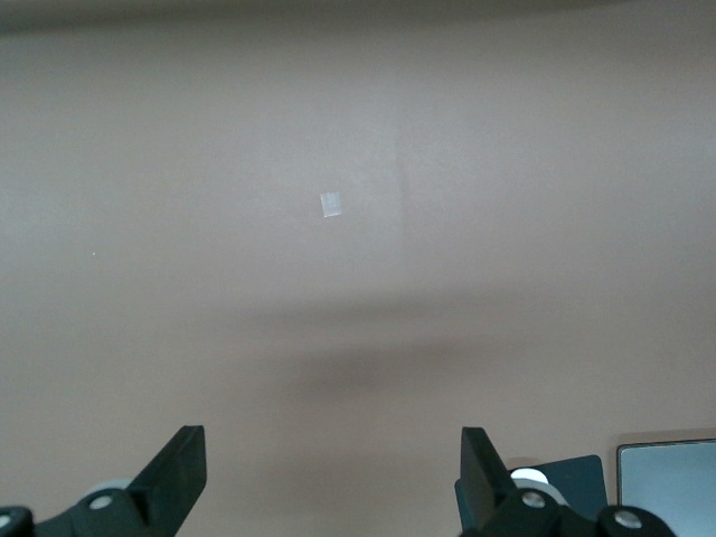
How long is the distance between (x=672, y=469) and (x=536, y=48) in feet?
1.93

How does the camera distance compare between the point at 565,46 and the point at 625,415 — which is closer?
the point at 565,46

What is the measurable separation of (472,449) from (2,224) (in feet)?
2.26

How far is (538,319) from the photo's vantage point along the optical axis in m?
0.58

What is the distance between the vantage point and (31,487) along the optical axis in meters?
0.62

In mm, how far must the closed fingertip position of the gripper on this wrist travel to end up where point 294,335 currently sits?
430

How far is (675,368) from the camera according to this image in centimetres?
58.1

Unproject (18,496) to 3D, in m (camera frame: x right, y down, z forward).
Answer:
(-0.493, 0.320, 0.620)

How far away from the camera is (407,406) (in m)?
0.59

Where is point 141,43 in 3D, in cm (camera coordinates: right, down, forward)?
(-27.9, -29.2, 54.5)

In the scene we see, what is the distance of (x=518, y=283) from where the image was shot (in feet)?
1.88

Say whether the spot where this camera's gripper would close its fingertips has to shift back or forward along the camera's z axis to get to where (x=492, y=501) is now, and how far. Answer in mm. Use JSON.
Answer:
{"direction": "back", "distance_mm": 50}

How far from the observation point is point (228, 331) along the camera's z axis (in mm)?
587

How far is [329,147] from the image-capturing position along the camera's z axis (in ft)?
1.82

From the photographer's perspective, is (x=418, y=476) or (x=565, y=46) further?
(x=418, y=476)

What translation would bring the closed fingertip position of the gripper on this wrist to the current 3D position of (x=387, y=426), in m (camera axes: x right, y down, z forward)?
(0.046, 0.150, 0.434)

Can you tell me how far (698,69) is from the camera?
0.54 metres

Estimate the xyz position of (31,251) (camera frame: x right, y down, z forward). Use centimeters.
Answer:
(-44.5, -3.0, 57.9)

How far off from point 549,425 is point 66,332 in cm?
67.8

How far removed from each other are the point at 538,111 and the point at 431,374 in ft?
1.21

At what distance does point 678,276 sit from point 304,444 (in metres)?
0.55

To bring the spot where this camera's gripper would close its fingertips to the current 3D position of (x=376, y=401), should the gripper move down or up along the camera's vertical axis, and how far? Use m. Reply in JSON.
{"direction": "down", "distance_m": 0.113}

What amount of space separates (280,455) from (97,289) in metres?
0.34

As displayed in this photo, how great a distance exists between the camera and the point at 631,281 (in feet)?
1.87

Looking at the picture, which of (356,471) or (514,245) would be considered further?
(356,471)
